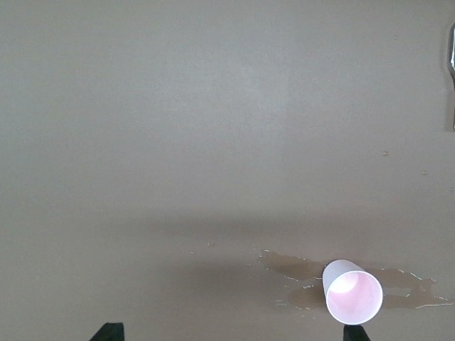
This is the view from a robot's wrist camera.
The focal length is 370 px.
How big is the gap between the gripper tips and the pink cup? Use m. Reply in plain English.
Straight-line range from the fingertips to the pink cup: 0.433 metres.
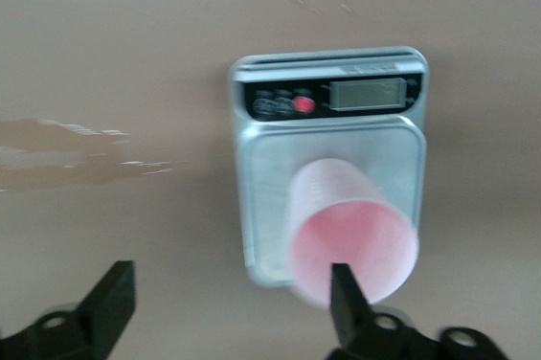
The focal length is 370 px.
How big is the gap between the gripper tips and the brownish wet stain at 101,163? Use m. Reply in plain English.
Straight-line range from the fingertips to the brownish wet stain at 101,163: 0.208 metres.
